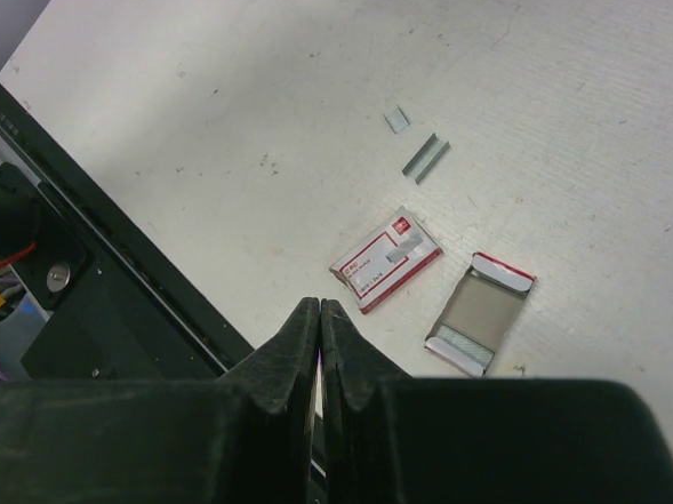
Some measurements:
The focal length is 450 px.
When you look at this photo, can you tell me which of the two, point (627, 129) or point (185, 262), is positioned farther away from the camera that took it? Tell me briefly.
I'd go with point (185, 262).

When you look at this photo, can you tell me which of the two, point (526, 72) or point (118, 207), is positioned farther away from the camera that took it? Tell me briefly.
I'd go with point (118, 207).

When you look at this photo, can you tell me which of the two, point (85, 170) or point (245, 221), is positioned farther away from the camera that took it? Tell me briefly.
I'd go with point (85, 170).

